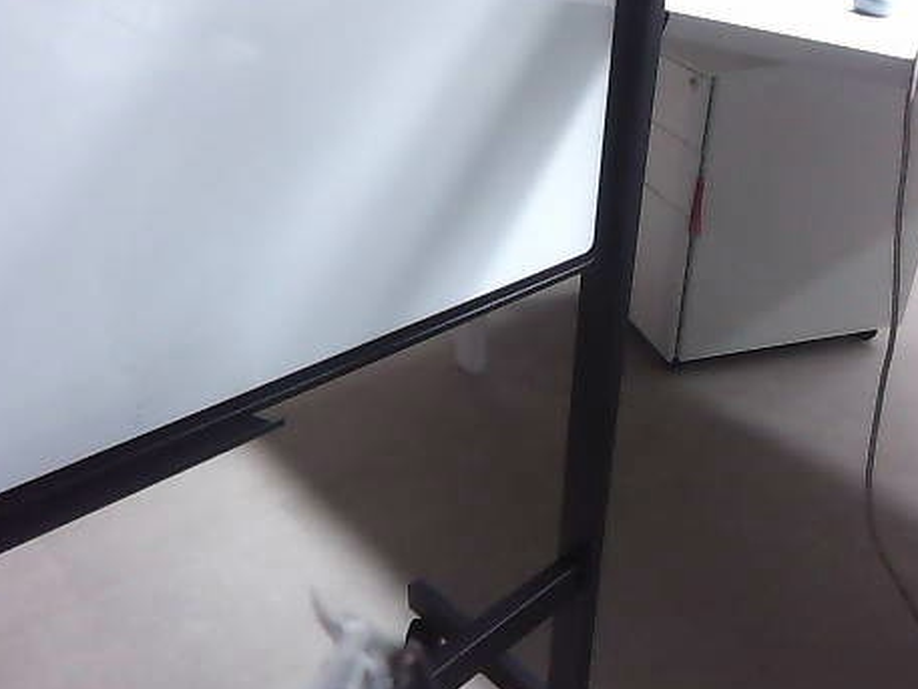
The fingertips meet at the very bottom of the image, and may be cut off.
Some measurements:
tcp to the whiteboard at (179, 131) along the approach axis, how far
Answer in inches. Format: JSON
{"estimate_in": 14.5}
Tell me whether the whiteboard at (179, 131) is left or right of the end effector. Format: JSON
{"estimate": "left"}
